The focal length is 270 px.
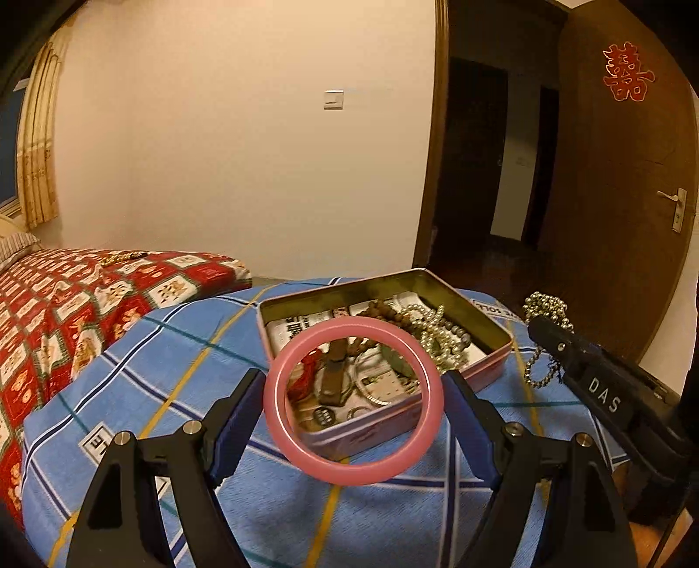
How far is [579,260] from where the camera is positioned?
90.6cm

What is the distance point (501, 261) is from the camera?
94.48 inches

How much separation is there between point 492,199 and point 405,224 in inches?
76.00

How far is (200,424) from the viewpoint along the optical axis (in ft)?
0.222

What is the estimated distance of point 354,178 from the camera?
1151mm

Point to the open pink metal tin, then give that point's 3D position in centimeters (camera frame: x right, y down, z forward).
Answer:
(437, 380), at (3.6, 3.4, 10.8)

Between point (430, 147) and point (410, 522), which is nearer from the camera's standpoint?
point (410, 522)

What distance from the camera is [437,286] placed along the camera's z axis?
0.974 ft

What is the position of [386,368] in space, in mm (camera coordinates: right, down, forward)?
(31, 62, 244)

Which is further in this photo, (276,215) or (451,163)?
(451,163)

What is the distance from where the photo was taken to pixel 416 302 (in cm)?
32.9

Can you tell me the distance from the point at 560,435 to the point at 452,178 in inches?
109.85

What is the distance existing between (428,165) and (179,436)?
127.5cm

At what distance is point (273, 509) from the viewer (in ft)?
0.421

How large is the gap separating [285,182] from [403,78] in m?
0.754

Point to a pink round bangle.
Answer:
(353, 472)

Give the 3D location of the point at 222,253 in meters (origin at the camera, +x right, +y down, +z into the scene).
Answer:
(-0.750, -0.279, 1.408)

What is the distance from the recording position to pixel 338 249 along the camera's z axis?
1.339 meters

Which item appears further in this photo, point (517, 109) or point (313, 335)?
point (517, 109)
